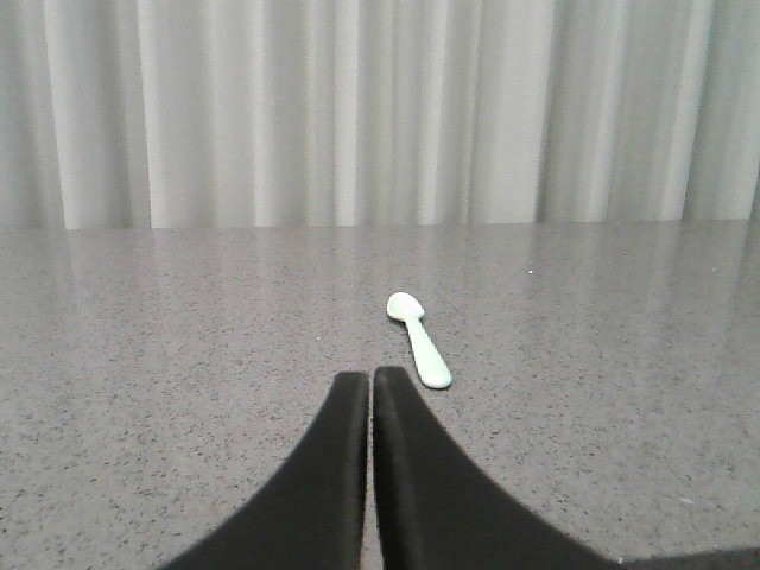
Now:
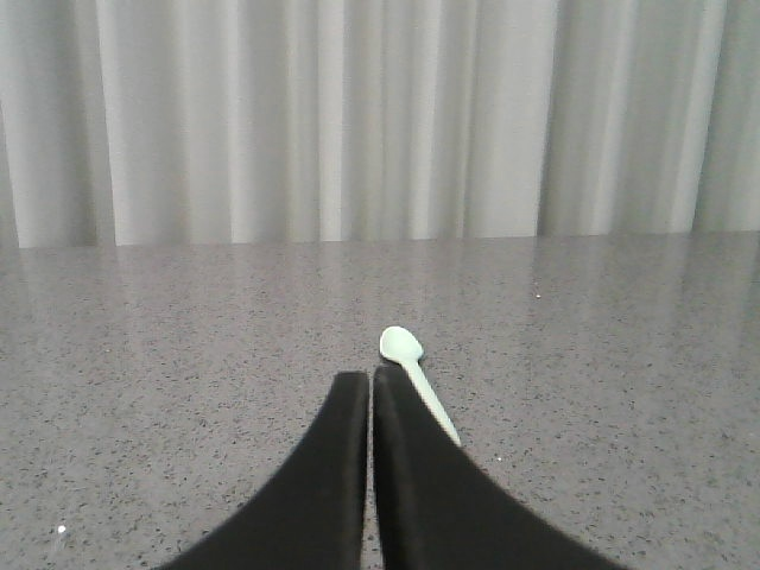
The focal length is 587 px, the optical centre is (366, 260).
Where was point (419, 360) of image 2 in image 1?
[421, 319]
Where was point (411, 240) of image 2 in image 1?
[419, 225]
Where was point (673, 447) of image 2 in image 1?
[631, 385]
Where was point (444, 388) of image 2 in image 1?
[441, 341]
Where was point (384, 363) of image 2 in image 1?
[390, 325]
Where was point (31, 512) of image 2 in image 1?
[107, 420]
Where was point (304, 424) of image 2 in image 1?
[323, 364]
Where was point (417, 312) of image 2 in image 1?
[421, 284]
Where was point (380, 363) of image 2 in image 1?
[387, 325]
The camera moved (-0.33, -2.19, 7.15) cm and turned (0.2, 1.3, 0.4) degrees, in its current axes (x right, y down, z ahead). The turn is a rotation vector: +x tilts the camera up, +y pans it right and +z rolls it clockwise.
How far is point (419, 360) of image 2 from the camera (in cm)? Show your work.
In image 1: (421, 319)
Lens distortion: small
Corrected for the turn = (421, 319) rotated by (-0.2, -1.3, -0.4) degrees = (408, 321)
Parallax in y = 321 - 360 = -39 px
Pixels from centre = 321 - 260 = 61 px
Depth = (focal length × move down - pixels from centre × move ahead) / parallax = (587 × (-2.19) - 61 × 7.15) / (-39) = (-1285.53 - 436.15) / (-39) = -1721.68 / (-39) = 44.1 cm
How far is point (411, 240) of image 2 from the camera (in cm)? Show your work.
In image 1: (419, 225)
Lens distortion: small
Corrected for the turn = (419, 225) rotated by (-0.2, -1.3, -0.4) degrees = (405, 227)
Parallax in y = 227 - 240 = -13 px
Pixels from centre = 227 - 260 = -33 px
Depth = (focal length × move down - pixels from centre × move ahead) / parallax = (587 × (-2.19) - (-33) × 7.15) / (-13) = (-1285.53 - (-235.95)) / (-13) = -1049.58 / (-13) = 80.7 cm
